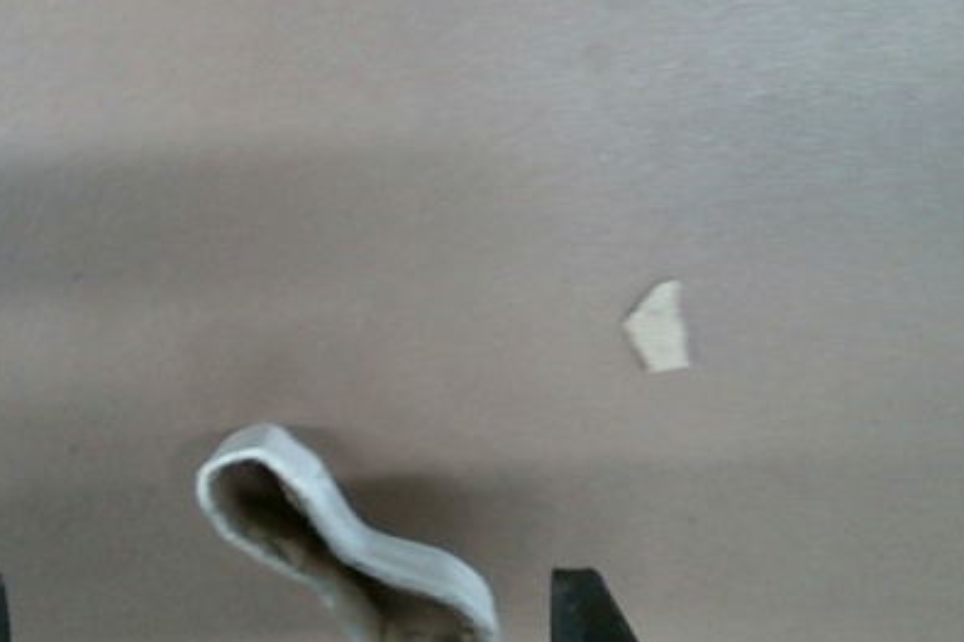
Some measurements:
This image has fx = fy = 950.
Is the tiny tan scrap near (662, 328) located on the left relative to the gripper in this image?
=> no
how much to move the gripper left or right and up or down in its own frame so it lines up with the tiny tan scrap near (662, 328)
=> 3.1 in to the right, 1.5 in up
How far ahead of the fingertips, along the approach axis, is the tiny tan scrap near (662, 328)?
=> roughly 1.5 in
